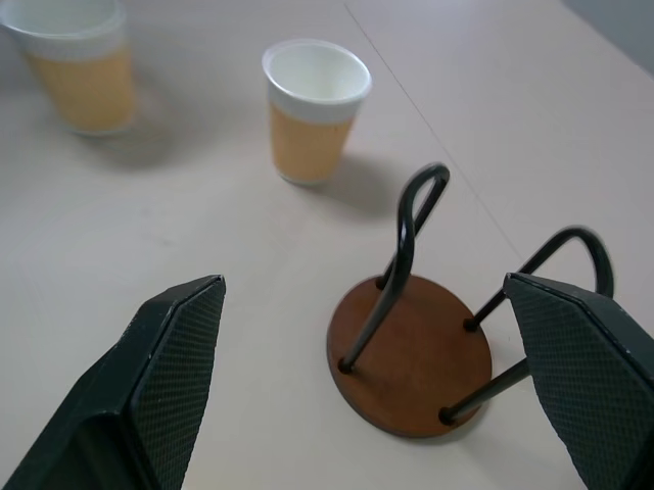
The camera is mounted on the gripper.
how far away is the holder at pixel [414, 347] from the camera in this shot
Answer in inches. 9.8 inches
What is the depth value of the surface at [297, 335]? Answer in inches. 10.1 inches
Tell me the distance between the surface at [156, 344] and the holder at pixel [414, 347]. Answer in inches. 8.1 inches
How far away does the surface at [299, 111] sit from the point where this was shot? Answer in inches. 10.7 inches
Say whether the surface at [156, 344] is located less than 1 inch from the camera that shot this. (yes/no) No
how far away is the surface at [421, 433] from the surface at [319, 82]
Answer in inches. 9.9 inches
